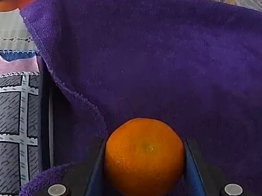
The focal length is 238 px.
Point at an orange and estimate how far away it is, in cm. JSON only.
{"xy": [143, 157], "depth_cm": 9.7}
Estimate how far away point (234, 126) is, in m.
0.180
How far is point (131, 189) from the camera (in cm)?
9.7
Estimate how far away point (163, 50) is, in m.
0.214
